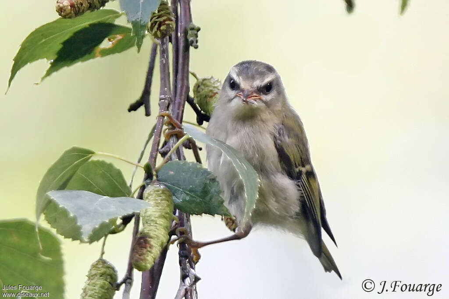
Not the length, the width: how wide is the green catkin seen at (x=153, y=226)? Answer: That'd be about 0.9 centimeters.
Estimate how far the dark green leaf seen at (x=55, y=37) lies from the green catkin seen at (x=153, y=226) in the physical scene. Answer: That's roughly 9.8 centimeters.
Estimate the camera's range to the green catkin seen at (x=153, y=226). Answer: Looks like 26.3 centimeters.
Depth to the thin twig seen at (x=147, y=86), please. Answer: 34.7 centimeters or so.
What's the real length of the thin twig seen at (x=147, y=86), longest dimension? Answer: 2.9 centimeters.
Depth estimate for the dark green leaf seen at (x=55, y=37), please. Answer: Approximately 32.2 centimeters.
